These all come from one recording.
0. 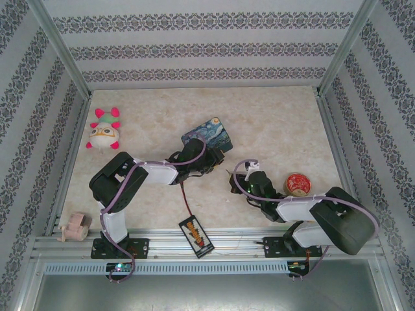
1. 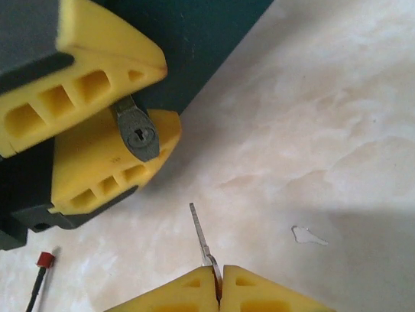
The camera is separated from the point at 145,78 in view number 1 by 0.106 m.
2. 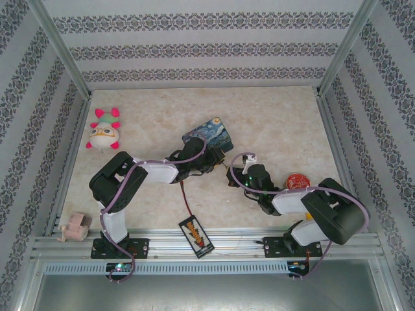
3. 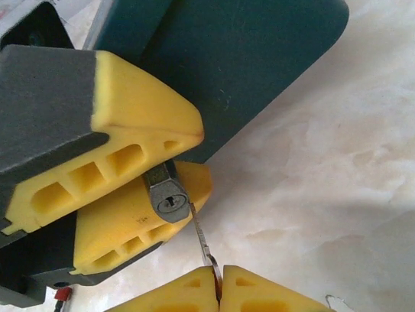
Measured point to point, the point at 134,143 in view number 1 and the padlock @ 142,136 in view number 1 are 0.004 m apart.
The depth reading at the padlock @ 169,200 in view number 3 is 0.108 m.
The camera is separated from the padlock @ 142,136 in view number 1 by 0.119 m.
